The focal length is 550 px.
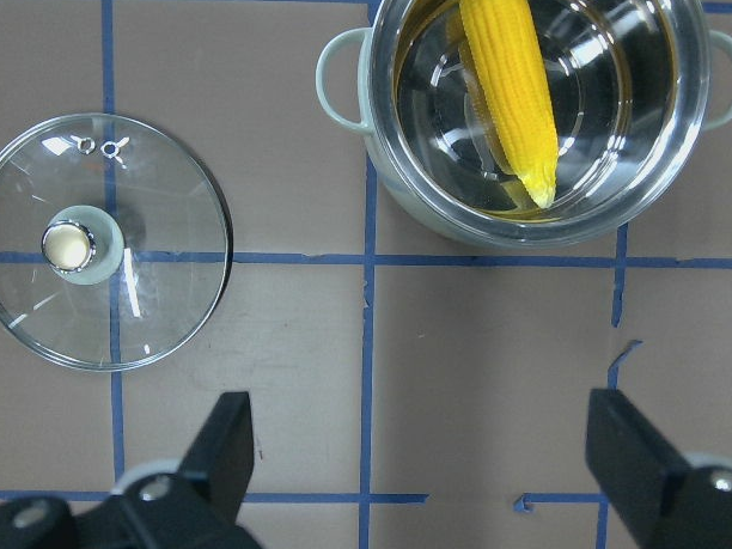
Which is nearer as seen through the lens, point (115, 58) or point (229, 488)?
point (229, 488)

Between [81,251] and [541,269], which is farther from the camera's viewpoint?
[541,269]

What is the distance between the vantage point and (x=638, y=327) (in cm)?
53.0

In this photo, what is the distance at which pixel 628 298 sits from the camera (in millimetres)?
529

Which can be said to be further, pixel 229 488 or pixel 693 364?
pixel 693 364

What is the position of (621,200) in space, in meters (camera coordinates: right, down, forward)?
(0.180, -0.052, 0.389)

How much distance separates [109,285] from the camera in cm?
51.8

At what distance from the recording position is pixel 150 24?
0.510 metres

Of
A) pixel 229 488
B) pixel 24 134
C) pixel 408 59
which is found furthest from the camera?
pixel 24 134

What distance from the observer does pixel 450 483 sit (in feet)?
1.737

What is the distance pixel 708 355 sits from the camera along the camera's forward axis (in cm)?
53.3

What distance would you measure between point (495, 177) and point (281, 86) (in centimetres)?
21.4

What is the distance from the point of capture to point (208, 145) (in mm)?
515

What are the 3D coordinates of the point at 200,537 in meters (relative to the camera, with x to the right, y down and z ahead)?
(-0.026, 0.041, 0.087)

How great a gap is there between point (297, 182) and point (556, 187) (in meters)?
0.230

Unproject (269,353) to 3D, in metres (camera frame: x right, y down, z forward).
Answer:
(-0.090, 0.074, 0.522)

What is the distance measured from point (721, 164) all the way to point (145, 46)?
21.85 inches

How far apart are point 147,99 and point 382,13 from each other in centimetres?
25.6

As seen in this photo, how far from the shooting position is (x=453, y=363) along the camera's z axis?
0.526m

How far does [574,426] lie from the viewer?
0.531m

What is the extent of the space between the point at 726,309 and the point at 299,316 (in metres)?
0.412

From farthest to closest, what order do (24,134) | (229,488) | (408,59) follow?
(24,134) → (408,59) → (229,488)

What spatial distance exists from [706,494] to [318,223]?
0.443 m
